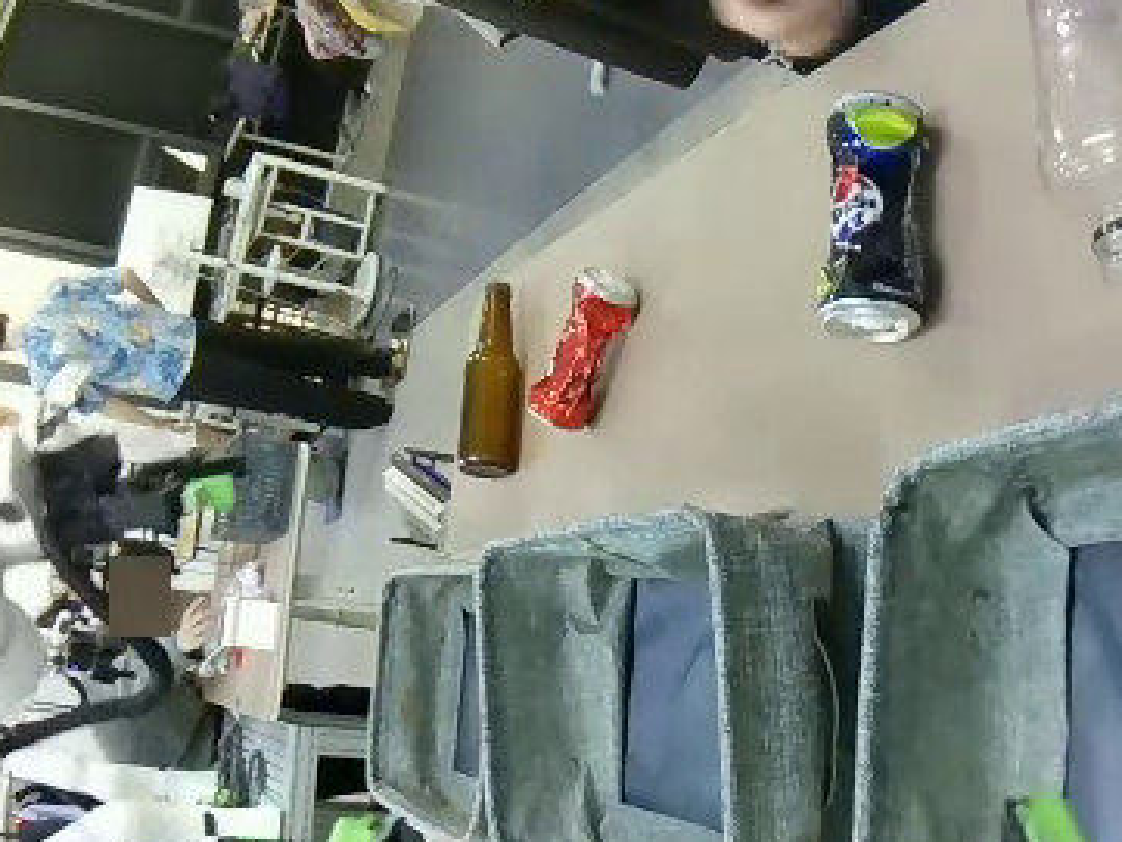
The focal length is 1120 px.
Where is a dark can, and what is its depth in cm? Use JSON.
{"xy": [871, 284], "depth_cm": 55.6}
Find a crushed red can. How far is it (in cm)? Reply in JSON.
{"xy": [601, 299], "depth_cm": 85.8}
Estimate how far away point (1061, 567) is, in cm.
46.7
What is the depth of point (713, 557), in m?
0.523
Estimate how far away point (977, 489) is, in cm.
46.3
